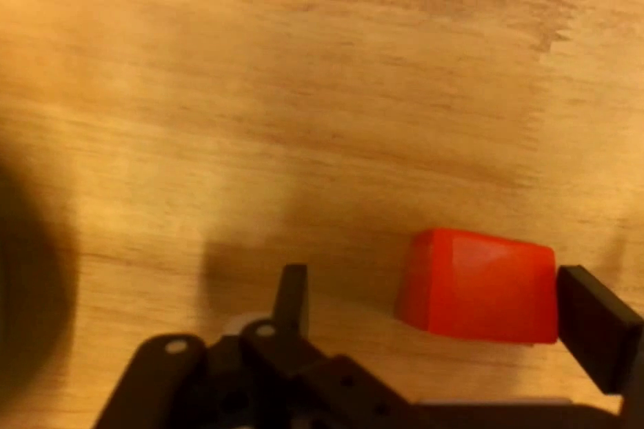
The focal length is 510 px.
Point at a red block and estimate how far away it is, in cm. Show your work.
Pixel: (477, 292)
Opposite edges: (404, 276), (555, 297)
Span in pixels = sqrt((555 - 404)^2 + (297 - 276)^2) = 152 px
Real span ≈ 4.8 cm
Distance from the camera = focal length * real span / span in pixels = 510 * 4.8 / 152 = 16.1 cm
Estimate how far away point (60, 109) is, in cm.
16.3
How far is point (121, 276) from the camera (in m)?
0.18
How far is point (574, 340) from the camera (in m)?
0.15
